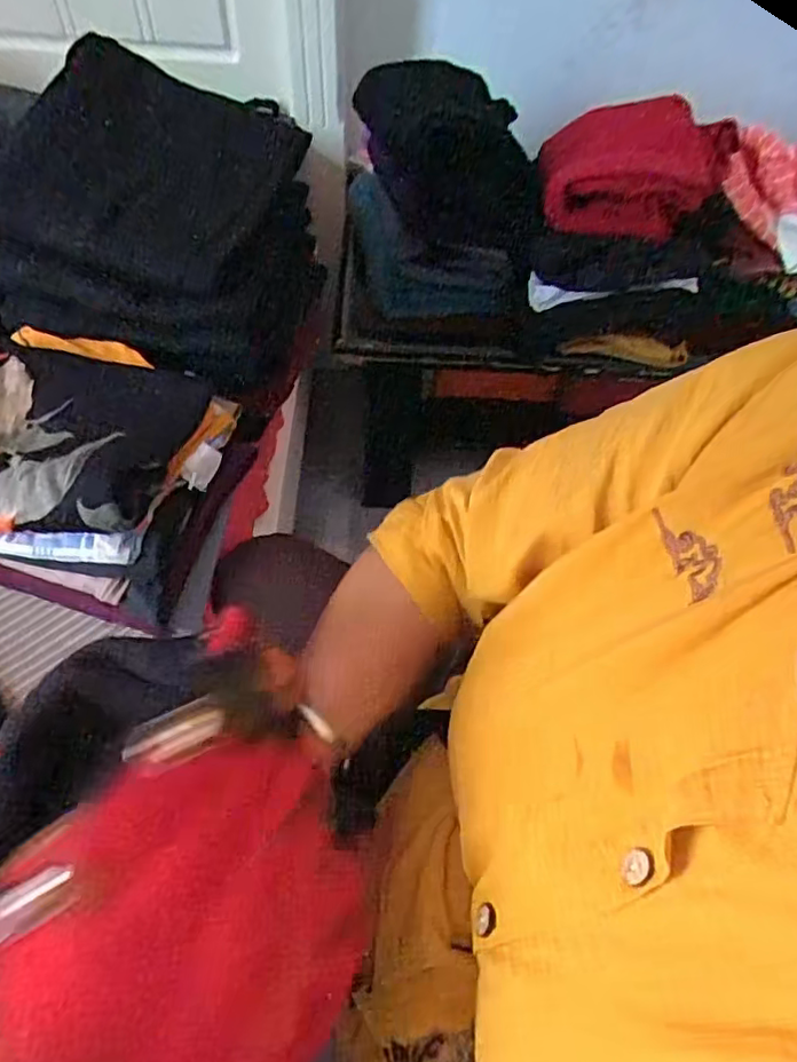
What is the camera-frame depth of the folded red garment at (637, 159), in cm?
75.4
